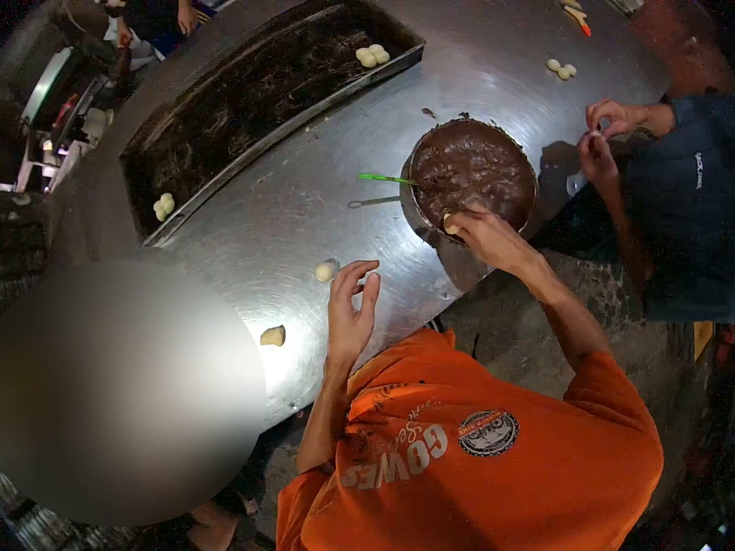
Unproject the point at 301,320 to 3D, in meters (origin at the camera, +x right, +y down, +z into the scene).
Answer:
(-0.131, 0.089, 0.552)

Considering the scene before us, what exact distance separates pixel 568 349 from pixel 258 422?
67.0 cm

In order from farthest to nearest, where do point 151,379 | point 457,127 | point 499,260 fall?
point 151,379, point 457,127, point 499,260

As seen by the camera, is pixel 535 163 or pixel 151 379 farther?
pixel 151 379

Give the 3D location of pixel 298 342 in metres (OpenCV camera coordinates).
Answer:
(-0.141, 0.135, 0.553)

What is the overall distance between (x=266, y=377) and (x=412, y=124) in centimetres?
62.4

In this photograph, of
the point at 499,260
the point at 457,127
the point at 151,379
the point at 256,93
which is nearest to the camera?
the point at 499,260

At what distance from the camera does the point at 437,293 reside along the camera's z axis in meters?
0.536

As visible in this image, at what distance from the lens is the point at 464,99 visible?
51.7 centimetres

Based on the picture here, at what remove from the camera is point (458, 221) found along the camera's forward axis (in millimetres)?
428

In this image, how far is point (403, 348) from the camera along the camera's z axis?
48.1cm

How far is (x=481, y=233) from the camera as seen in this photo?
15.34 inches

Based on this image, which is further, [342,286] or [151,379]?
[151,379]

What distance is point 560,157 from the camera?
49.4 centimetres

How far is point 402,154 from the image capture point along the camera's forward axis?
20.74 inches

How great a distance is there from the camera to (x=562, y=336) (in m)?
0.340

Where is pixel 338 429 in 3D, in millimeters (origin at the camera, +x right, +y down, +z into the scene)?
(-42, 225, 368)

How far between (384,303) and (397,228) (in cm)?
14.4

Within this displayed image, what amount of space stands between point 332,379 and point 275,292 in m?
0.263

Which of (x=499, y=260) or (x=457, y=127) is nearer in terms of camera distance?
(x=499, y=260)

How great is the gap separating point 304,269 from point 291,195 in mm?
155

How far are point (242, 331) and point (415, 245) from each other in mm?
410

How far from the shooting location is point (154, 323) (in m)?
0.586
